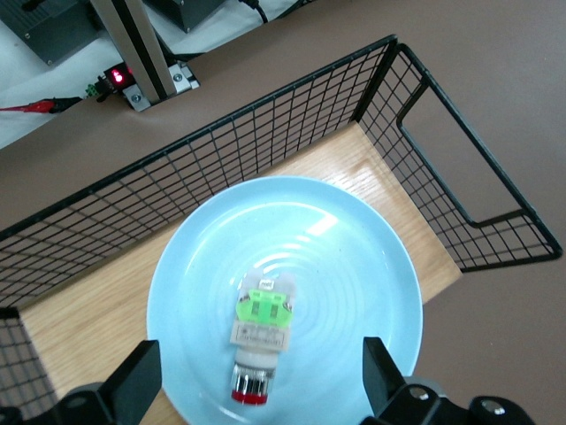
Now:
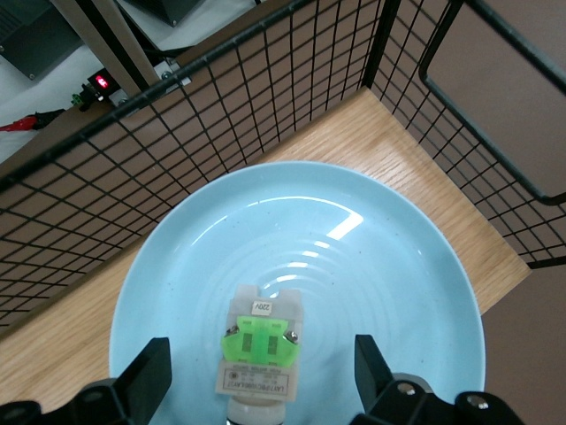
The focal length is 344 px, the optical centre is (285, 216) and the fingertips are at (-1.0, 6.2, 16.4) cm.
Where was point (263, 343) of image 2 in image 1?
[267, 309]
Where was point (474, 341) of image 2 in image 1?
[416, 322]
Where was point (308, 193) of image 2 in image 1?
[304, 201]
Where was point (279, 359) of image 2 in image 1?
[278, 322]
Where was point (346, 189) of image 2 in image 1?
[333, 201]
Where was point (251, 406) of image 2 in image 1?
[254, 354]
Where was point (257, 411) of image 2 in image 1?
[259, 357]
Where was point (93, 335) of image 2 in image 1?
[127, 297]
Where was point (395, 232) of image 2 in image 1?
[368, 237]
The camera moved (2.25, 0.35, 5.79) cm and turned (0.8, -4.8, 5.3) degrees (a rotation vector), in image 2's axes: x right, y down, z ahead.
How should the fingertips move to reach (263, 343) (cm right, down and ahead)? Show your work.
Same point in image 1: (267, 309)
Lens distortion: small
Corrected for the turn = (267, 309) rotated by (-0.8, 4.8, -5.3) degrees = (305, 314)
Disparity in x = 305 − 263 = 42 px
Pixels from centre = 305 − 285 = 20 px
Depth = (focal length × move right − pixels from centre × move ahead) / disparity = (344 × 2.25 − 20 × 5.79) / 42 = (774 − 115.8) / 42 = 658.2 / 42 = 15.7 cm
Right of the camera = (x − centre x) × depth / focal length = (263 − 285) × 15.7 / 344 = -1.0 cm
Down from the camera = (y − centre y) × depth / focal length = (343 − 216) × 15.7 / 344 = 5.8 cm
Offset = (right, down, depth) − fingertips = (-1.0, 5.8, 15.7) − (-1.0, 6.2, 16.4) = (0.0, -0.4, -0.7) cm
If I closed now, would that point be between the fingertips? yes
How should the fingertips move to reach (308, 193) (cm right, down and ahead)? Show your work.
Same point in image 1: (304, 201)
Lens distortion: small
Corrected for the turn = (304, 201) rotated by (-0.8, 4.8, -5.3) degrees = (332, 203)
Disparity in x = 332 − 308 = 24 px
Pixels from centre = 332 − 285 = 47 px
Depth = (focal length × move right − pixels from centre × move ahead) / disparity = (344 × 2.25 − 47 × 5.79) / 24 = (774 − 272.13) / 24 = 501.87 / 24 = 20.9 cm
Right of the camera = (x − centre x) × depth / focal length = (308 − 285) × 20.9 / 344 = 1.4 cm
Down from the camera = (y − centre y) × depth / focal length = (193 − 216) × 20.9 / 344 = -1.4 cm
Offset = (right, down, depth) − fingertips = (1.4, -1.4, 20.9) − (-1.0, 6.2, 16.4) = (2.4, -7.6, 4.5) cm
If I closed now, would that point be between the fingertips? no
